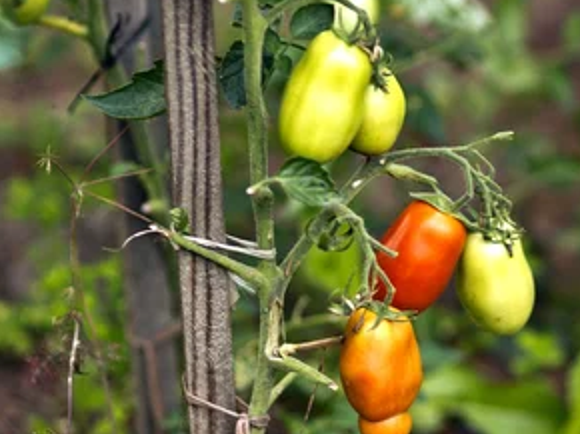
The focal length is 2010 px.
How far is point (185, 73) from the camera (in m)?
1.18
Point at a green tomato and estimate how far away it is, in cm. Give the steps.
Position in the image: (325, 99)
Edges: (307, 159), (343, 41)
Size in the image = √((343 - 307)² + (159 - 41)²) = 123 px
Physical size ≈ 7.0 cm
Distance from the camera = focal length · physical size / size in the image = 2010 · 7.0 / 123 = 114.4 cm
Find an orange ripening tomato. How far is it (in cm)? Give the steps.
Position in the image: (421, 255)
Edges: (401, 309), (437, 211)
Size in the image = √((437 - 401)² + (309 - 211)²) = 104 px
Physical size ≈ 6.2 cm
Distance from the camera = focal length · physical size / size in the image = 2010 · 6.2 / 104 = 119.8 cm
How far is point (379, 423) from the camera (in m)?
1.22
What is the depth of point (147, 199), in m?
1.50
